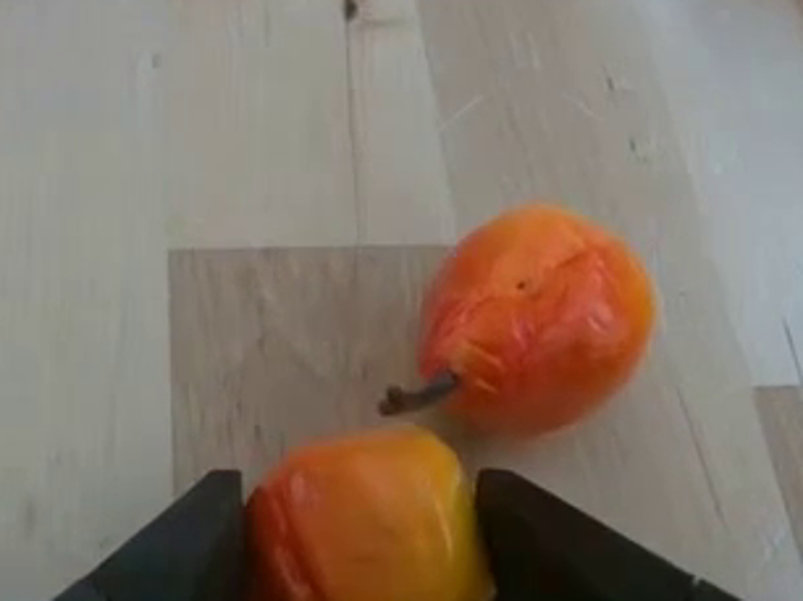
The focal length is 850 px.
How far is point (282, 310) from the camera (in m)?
0.13
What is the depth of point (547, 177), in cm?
14.4
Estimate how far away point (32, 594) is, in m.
0.11
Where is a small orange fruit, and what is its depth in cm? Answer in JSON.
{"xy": [373, 583], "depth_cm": 8.9}
